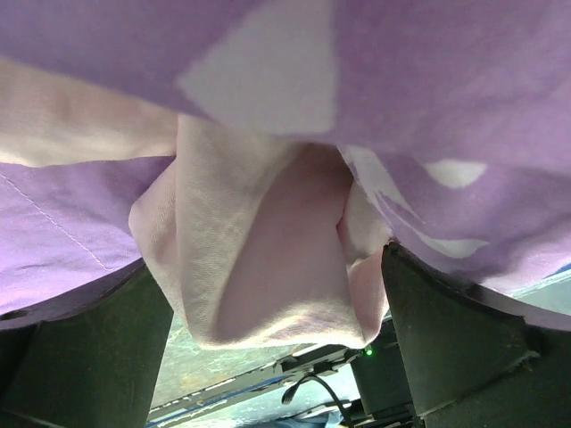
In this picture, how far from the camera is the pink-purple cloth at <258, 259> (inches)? 4.0 in.
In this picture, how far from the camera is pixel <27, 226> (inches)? 4.6 in.
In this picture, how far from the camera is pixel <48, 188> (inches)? 4.1 in.
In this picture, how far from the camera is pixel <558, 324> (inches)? 2.6 in.
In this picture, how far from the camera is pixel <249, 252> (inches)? 3.9 in.
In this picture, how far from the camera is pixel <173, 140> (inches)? 3.8 in.
